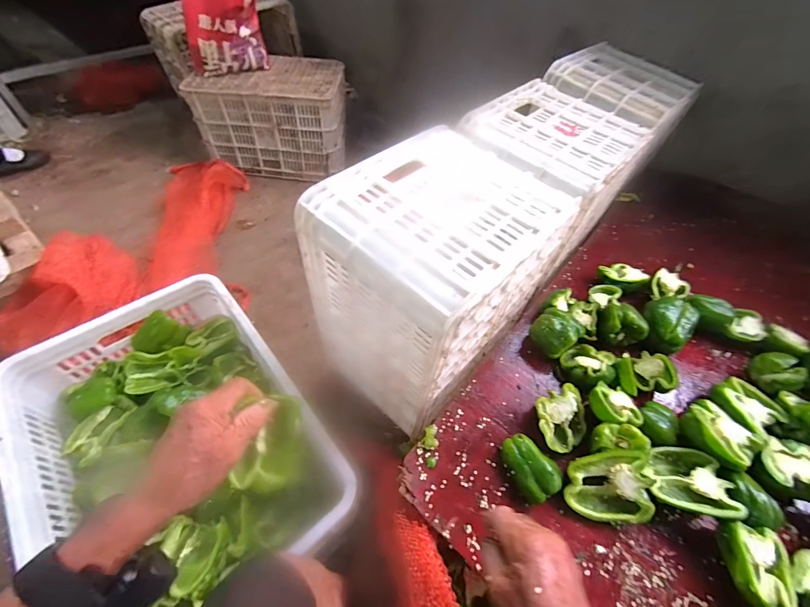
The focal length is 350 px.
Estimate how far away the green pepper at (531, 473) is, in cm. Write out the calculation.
Edges: (510, 437), (550, 497)
Actual size ≈ 10.4 cm
Size in the image = √((550 − 510)² + (497 − 437)²) = 72 px
Distance from the camera = focal length × actual size ÷ size in the image = 350 × 10.4 ÷ 72 = 50.6 cm
